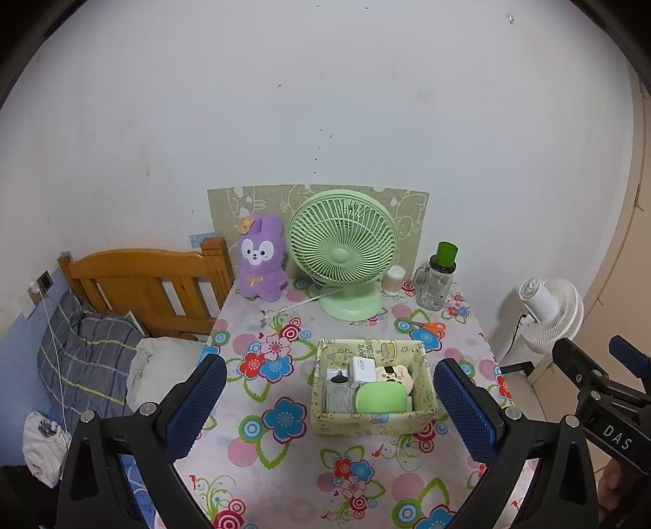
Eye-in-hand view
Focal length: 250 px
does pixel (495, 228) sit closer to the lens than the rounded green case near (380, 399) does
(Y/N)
N

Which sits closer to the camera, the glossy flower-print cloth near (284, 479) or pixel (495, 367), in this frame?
glossy flower-print cloth near (284, 479)

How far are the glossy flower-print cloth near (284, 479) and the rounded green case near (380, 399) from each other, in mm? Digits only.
218

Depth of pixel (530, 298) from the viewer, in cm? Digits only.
62.2

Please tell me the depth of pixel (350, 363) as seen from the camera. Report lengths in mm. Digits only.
457

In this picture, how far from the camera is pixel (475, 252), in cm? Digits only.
70.5

